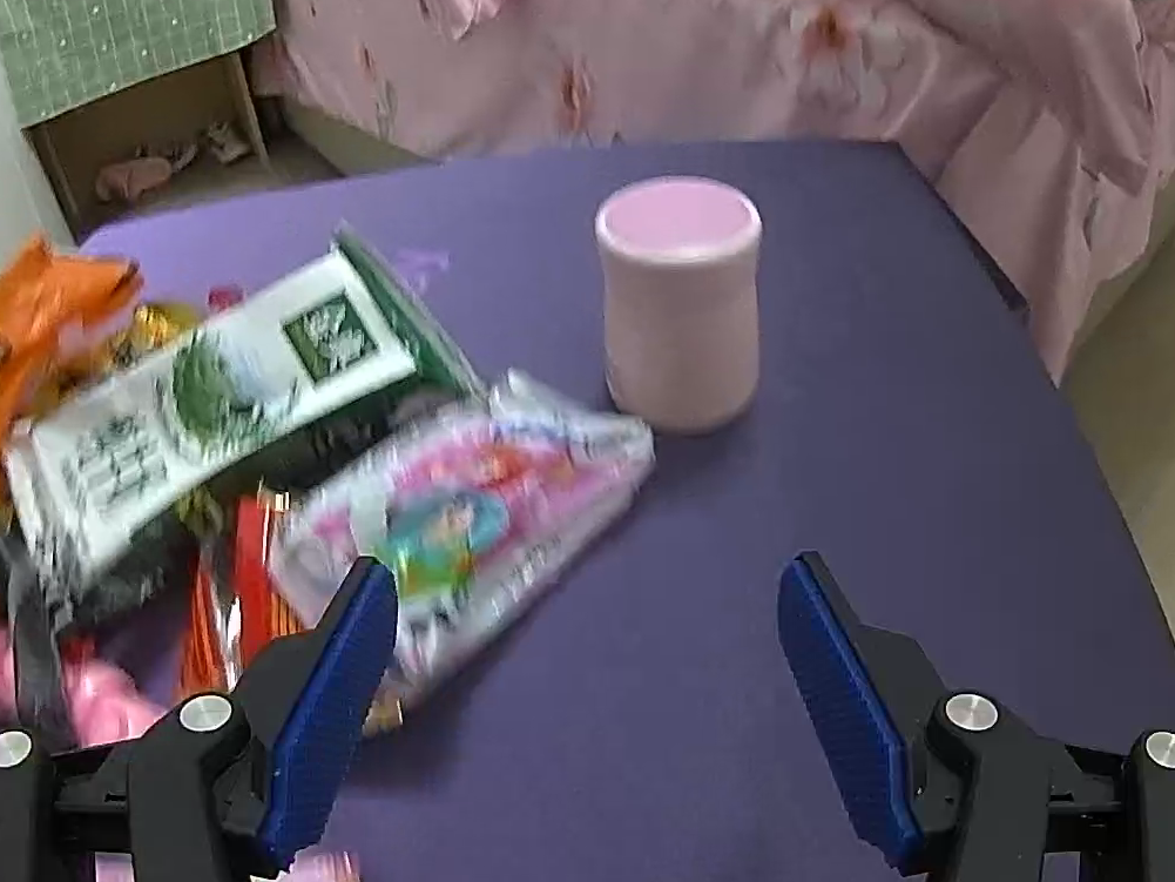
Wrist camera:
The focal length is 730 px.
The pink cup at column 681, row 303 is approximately 48 mm in width.
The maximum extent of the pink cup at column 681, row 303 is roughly 83 mm.
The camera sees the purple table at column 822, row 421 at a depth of 235 mm.
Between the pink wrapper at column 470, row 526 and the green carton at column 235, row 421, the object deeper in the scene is the green carton.
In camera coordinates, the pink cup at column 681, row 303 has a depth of 207 mm.
